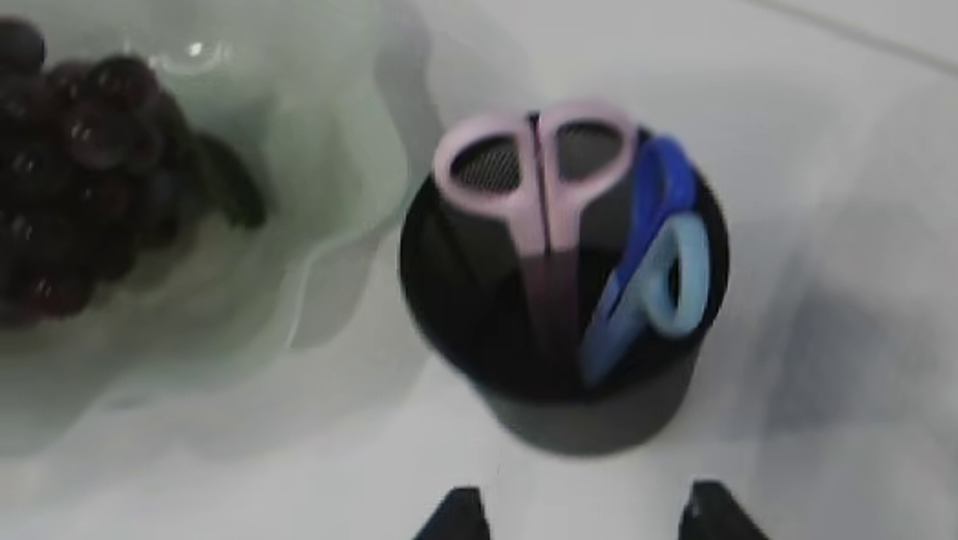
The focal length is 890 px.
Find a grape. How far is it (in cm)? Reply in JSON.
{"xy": [99, 136], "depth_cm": 25.0}
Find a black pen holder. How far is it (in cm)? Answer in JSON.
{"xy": [457, 257], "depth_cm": 25.1}
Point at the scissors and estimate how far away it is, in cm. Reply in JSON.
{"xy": [542, 211], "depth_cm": 24.3}
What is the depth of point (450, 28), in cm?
36.8
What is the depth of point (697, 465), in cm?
30.6
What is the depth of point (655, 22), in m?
0.363
